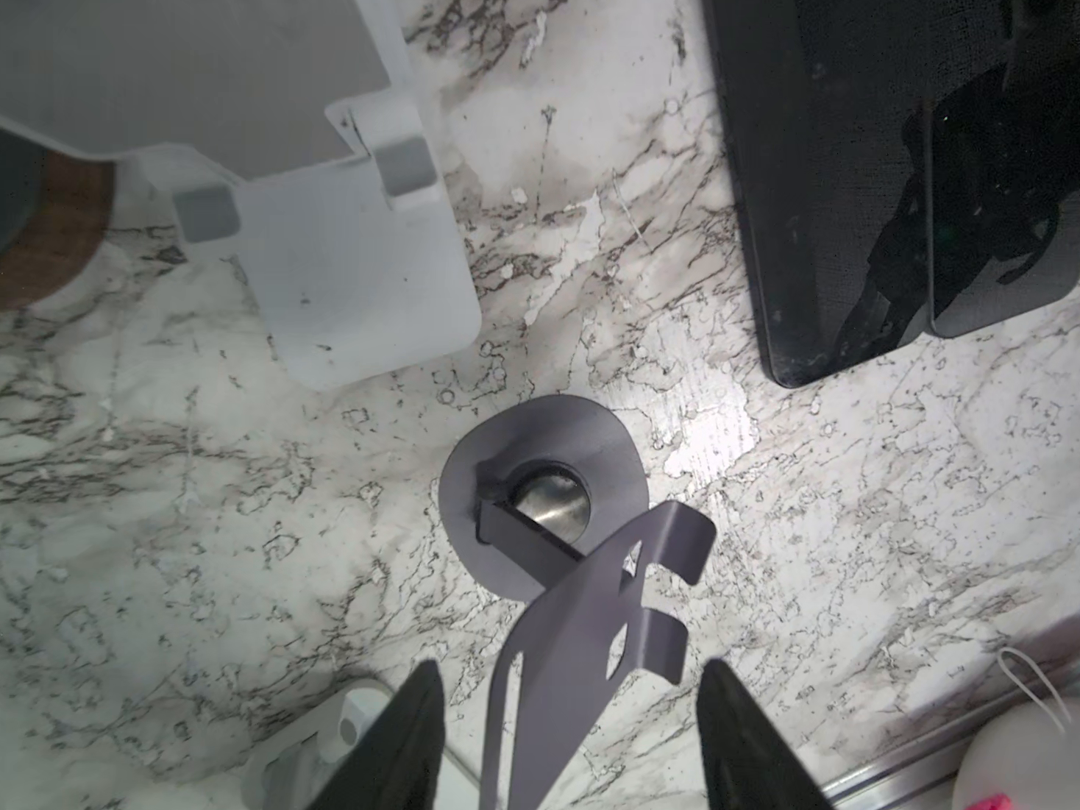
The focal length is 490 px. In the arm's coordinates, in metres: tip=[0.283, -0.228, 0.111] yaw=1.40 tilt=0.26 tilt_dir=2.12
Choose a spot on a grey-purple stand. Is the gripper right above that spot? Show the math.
Grey-purple stand: at (544, 499)
Going straight down, the gripper lands at: (553, 649)
Gap right in the picture ≈ 0.012 m
Gap up in the picture ≈ -0.013 m (as if seen from straight overhead; perspective puts the point's pixel above the landing spot)
Picture right, in the arm's axes = (cos(yaw), sin(yaw)) = (cos(1.40), sin(1.40)) = (0.170, 0.985)
Picture up, in the arm's axes = (-sin(yaw), cos(yaw)) = (-0.985, 0.170)
Move = gap right * picture right + gap up * picture up = 0.012 * (0.170, 0.985) + (-0.013) * (-0.985, 0.170) = (0.015, 0.010) m
Goal = tip + move = (0.283, -0.228) + (0.015, 0.010) = (0.298, -0.218) m
Distance to move = sqrt(0.015^2 + 0.010^2) = 0.018 m
Lined up (within 0.02 m)? 0.018 < 0.02, so yes
